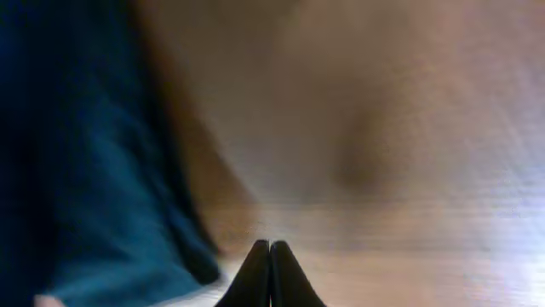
(1) what's the real distance the point at (102,232) to the point at (194,85)
(in cm) No need to be exact.
Solution: 12 cm.
(2) Tell me which of the blurred blue cloth at (77,170) and the point at (413,147) sits nearer to the lens.
Solution: The point at (413,147).
(3) Estimate the camera's range to the point at (109,263). (in cm) No need to be exact.
Solution: 18 cm.
